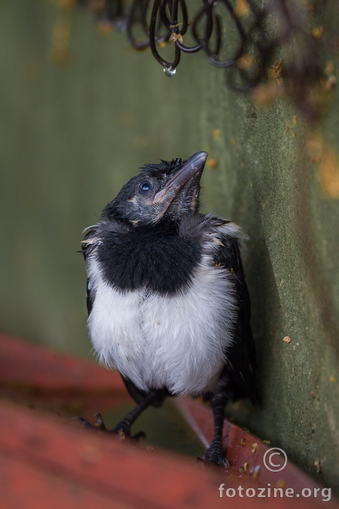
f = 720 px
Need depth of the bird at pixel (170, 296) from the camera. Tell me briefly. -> Around 14.3 in.
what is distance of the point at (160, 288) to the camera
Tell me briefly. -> Around 14.3 in.
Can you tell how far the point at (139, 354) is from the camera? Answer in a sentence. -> It's roughly 15.0 in from the lens.
